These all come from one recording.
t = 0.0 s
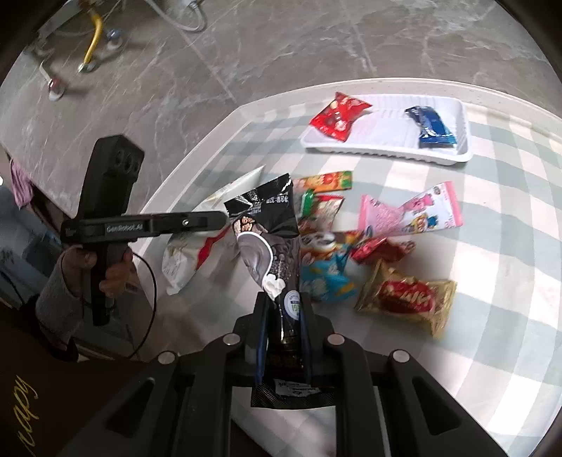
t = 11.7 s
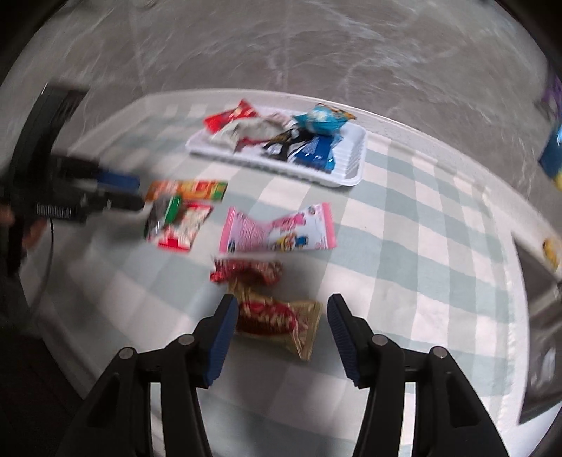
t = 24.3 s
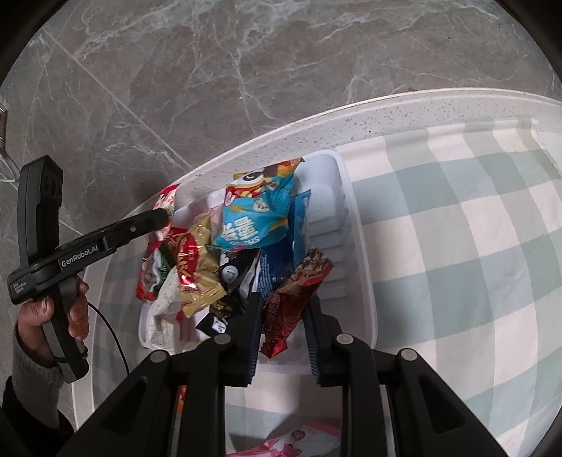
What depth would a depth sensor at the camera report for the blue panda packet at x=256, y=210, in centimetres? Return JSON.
{"value_cm": 14.6}
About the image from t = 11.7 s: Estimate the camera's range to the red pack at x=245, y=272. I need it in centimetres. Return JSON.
{"value_cm": 18.3}
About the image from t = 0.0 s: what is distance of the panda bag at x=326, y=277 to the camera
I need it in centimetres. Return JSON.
{"value_cm": 17.7}
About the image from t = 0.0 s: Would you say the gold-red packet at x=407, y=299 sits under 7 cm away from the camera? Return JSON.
{"value": false}
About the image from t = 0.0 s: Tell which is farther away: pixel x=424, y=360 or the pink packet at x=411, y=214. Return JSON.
{"value": "pink packet at x=411, y=214"}
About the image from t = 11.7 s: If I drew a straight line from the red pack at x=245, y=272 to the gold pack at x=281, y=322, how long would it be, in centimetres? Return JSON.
{"value_cm": 5.3}
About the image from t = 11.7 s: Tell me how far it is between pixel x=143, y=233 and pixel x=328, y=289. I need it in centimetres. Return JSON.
{"value_cm": 22.9}
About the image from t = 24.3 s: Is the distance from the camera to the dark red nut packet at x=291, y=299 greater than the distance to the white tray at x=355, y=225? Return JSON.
{"value": false}
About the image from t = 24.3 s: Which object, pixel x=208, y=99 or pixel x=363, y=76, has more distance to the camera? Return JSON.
{"value": "pixel x=208, y=99"}
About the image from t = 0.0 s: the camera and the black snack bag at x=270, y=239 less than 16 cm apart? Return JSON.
{"value": true}
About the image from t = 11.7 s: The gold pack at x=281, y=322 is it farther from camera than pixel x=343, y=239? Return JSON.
{"value": false}
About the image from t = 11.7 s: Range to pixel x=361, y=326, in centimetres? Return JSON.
{"value_cm": 8.6}
